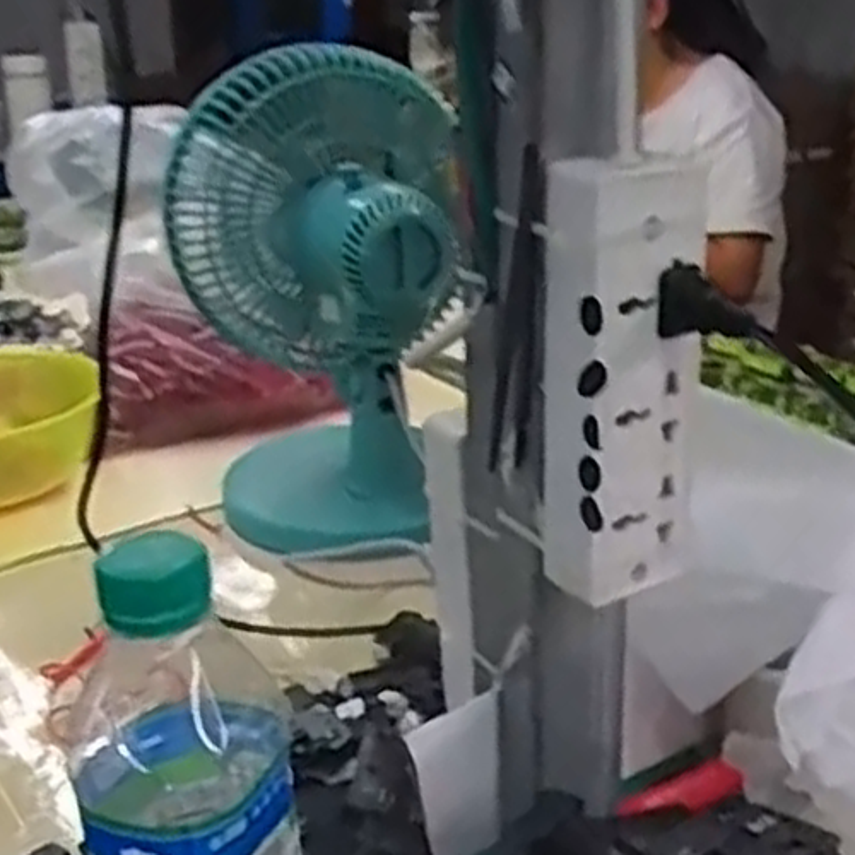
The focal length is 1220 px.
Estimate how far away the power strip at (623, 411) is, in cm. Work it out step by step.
Opposite edges: (623, 162), (617, 601)
Real size ≈ 16.3 cm
Size in pixels = √((623 − 617)² + (601 − 162)²) = 439 px
Distance = focal length × real size ÷ size in pixels = 1220 × 16.3 ÷ 439 = 45.3 cm
